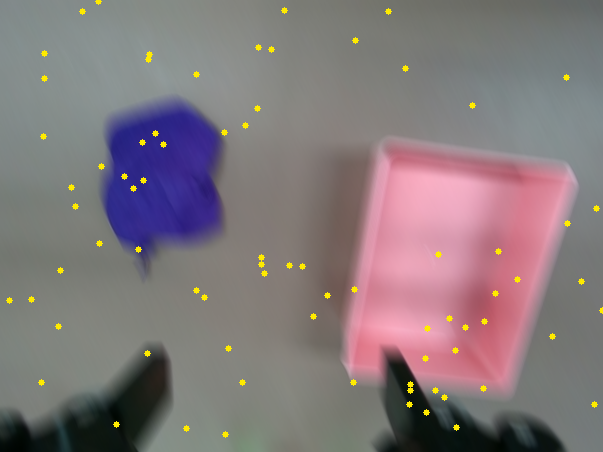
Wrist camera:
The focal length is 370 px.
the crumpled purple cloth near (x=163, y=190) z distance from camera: 0.520 metres
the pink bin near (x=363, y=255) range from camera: 0.493 metres
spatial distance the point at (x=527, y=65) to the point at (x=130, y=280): 0.675 metres
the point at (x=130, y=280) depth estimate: 0.586 metres
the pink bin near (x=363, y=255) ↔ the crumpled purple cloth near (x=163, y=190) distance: 0.296 metres
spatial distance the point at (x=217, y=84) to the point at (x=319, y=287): 0.341 metres
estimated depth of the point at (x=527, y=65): 0.506 metres
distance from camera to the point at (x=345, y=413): 0.645 metres
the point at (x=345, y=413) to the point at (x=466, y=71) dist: 0.588 metres
